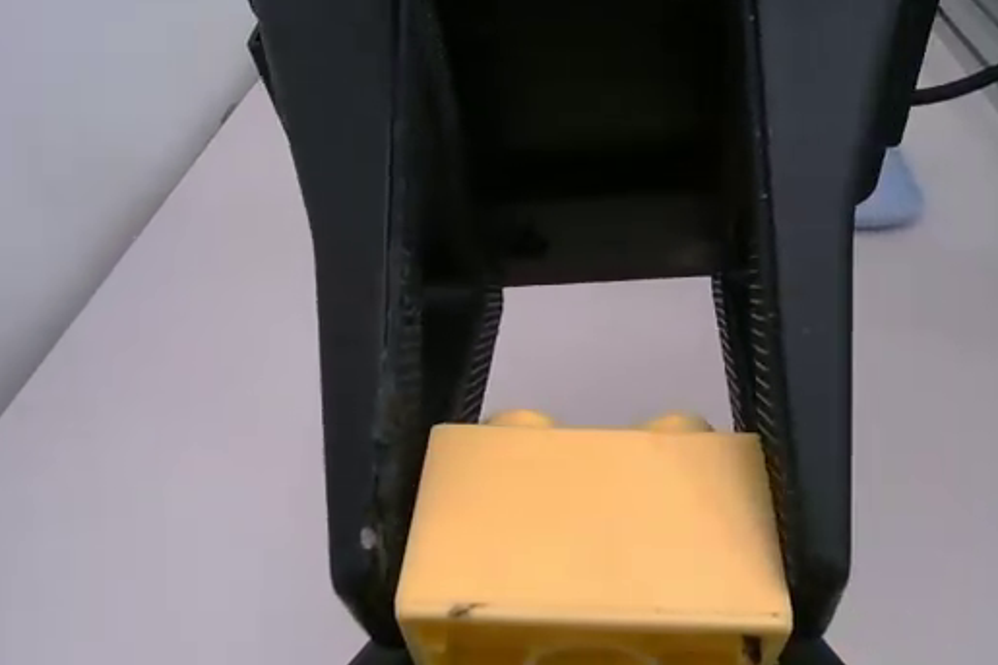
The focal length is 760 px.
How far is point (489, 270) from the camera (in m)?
0.129
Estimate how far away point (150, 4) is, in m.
0.601
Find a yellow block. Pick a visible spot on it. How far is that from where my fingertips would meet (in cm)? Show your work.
Where the fingertips would meet: at (590, 613), depth: about 9.5 cm
Yellow block: at (595, 526), depth: about 6.3 cm
Forward = object depth - fingertip depth = 6.3 - 9.5 = -3.2 cm
Right of the fingertips: about 0.0 cm
Down from the fingertips: about -1.9 cm
Distance = sqrt(forward^2 + right^2 + down^2) = sqrt((-3.2)^2 + 0.0^2 + (-1.9)^2) = 3.7 cm
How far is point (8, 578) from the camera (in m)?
0.349
